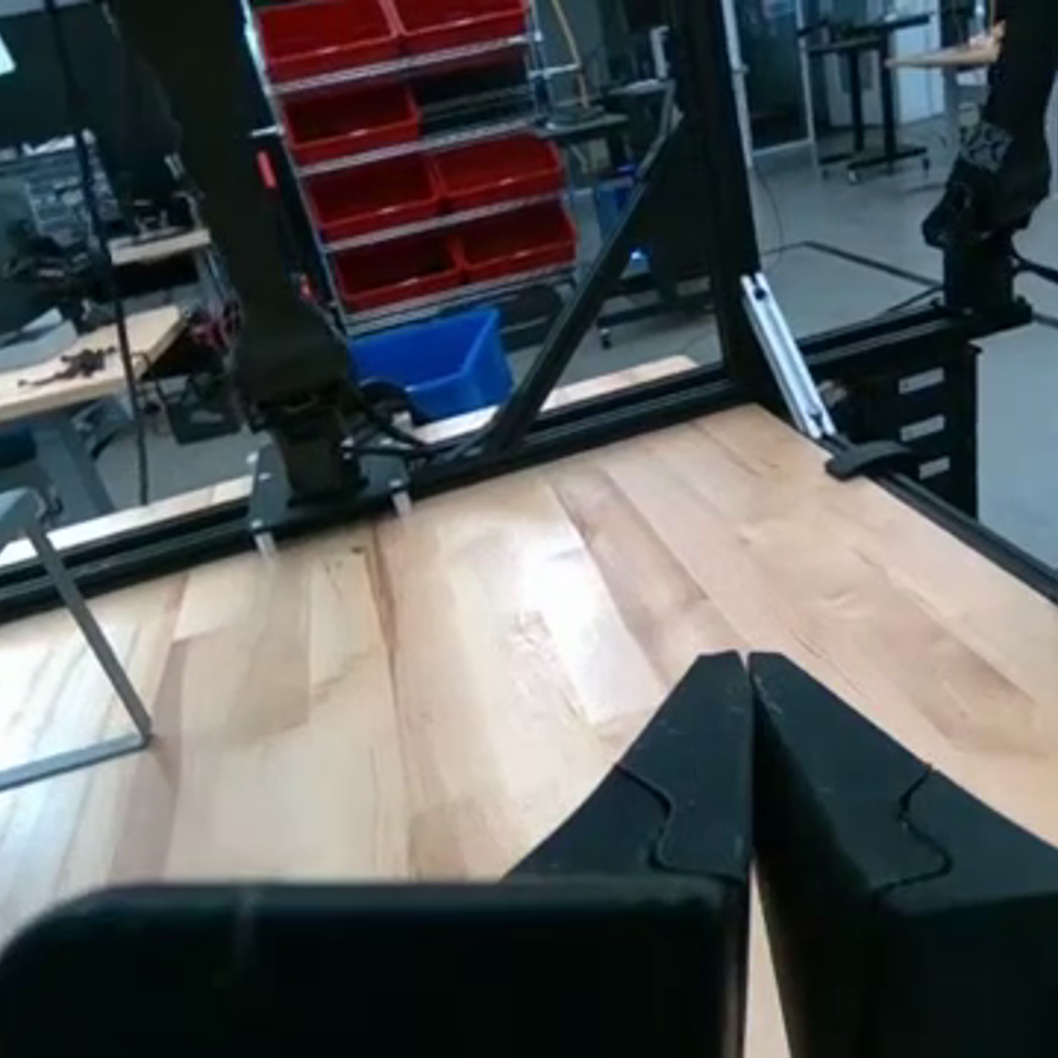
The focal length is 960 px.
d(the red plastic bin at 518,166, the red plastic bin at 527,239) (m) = 0.272
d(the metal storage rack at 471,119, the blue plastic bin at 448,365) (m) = 1.872
